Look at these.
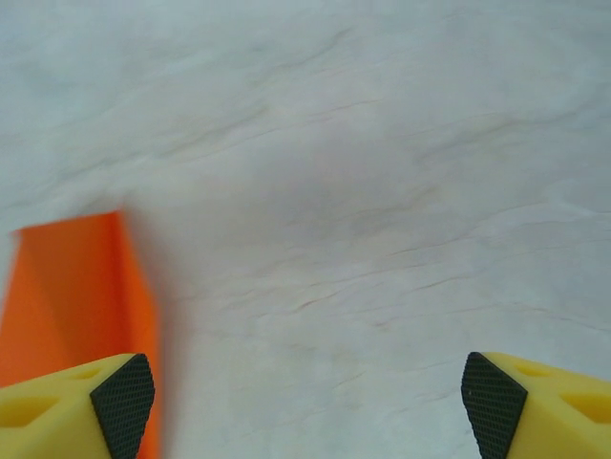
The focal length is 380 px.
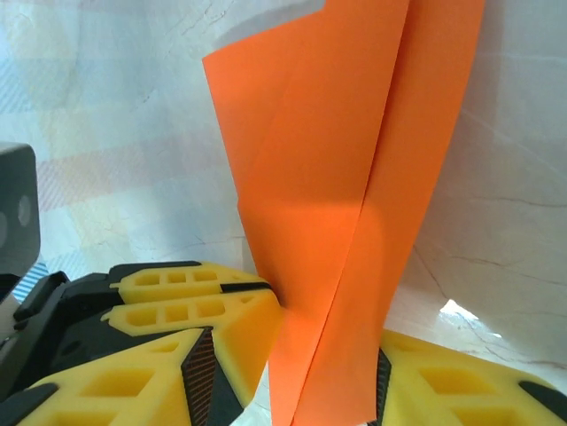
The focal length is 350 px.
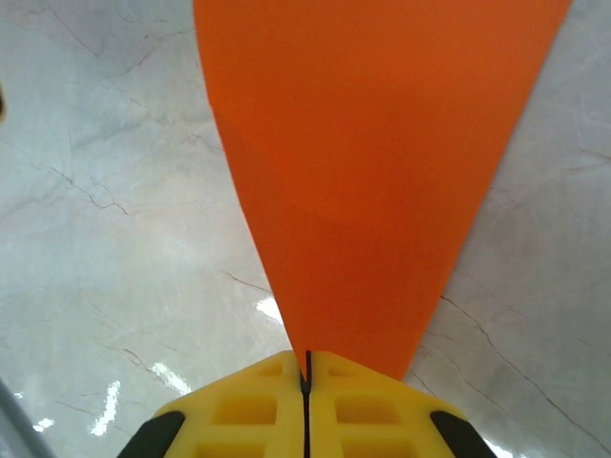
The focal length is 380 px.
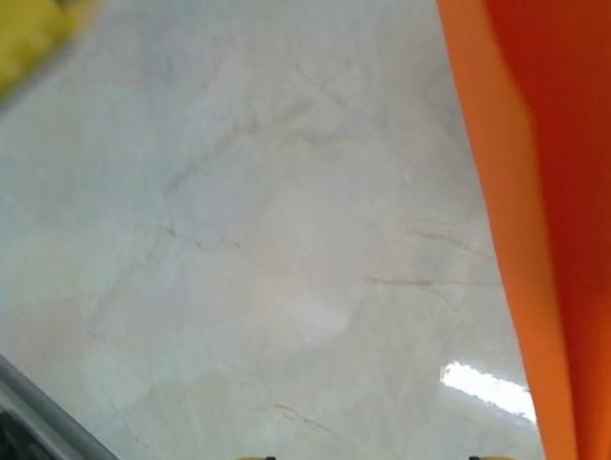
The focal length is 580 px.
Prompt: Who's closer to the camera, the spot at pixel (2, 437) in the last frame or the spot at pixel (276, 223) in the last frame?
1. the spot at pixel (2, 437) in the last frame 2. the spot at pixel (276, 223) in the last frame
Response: 2. the spot at pixel (276, 223) in the last frame

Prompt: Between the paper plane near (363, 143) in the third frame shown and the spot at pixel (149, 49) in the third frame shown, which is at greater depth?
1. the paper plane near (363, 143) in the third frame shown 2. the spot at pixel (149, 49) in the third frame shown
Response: 2. the spot at pixel (149, 49) in the third frame shown

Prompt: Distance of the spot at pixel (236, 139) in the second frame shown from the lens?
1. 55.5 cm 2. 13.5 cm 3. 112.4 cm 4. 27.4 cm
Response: 2. 13.5 cm

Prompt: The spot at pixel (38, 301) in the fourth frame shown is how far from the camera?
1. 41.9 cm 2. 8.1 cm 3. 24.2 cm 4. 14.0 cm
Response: 1. 41.9 cm

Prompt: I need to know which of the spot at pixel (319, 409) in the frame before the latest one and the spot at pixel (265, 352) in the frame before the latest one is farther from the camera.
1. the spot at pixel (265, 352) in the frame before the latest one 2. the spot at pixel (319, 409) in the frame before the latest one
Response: 1. the spot at pixel (265, 352) in the frame before the latest one

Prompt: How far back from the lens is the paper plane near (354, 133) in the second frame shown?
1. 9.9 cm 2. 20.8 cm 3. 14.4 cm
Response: 1. 9.9 cm

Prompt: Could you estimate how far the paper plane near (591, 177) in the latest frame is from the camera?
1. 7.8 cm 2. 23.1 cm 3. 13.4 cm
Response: 3. 13.4 cm

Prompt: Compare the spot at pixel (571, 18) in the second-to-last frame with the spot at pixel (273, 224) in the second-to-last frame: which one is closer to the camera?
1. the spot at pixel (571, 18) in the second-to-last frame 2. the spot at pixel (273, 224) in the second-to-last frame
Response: 1. the spot at pixel (571, 18) in the second-to-last frame

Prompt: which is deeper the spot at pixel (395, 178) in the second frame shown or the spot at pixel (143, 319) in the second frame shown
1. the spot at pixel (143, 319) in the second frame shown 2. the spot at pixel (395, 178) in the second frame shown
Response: 1. the spot at pixel (143, 319) in the second frame shown

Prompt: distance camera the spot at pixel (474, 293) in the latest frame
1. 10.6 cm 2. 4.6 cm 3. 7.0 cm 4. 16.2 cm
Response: 4. 16.2 cm

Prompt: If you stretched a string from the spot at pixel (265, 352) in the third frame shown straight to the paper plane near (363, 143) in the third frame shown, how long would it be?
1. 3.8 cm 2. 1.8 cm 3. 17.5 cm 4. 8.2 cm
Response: 4. 8.2 cm

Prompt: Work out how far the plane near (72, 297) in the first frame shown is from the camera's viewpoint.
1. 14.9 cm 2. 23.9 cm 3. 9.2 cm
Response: 2. 23.9 cm

